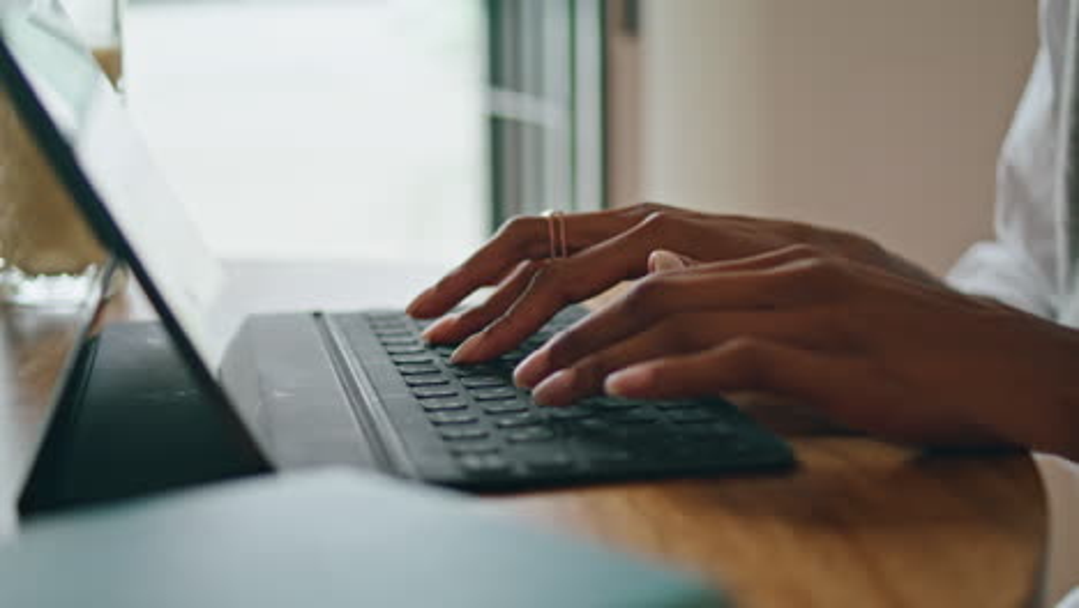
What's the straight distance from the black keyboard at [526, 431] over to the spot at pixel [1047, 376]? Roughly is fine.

The actual distance between the black keyboard at [526, 431] and the spot at pixel [1047, 376] is close to 0.16 metres.

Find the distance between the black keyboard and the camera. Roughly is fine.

The black keyboard lies at roughly 0.57 metres from the camera.

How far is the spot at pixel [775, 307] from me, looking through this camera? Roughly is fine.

From where the picture was taken, the spot at pixel [775, 307] is about 0.60 metres away.

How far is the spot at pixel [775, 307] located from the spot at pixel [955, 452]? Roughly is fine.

From the spot at pixel [775, 307] to the spot at pixel [955, 452] it is 0.07 metres.

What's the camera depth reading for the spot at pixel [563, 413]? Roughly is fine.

Relative to the camera, the spot at pixel [563, 413] sits at a depth of 0.59 metres.

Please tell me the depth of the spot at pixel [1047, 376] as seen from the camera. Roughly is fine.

The distance between the lens and the spot at pixel [1047, 376] is 0.60 metres.

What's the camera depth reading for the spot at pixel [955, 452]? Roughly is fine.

The distance between the lens and the spot at pixel [955, 452] is 0.59 metres.

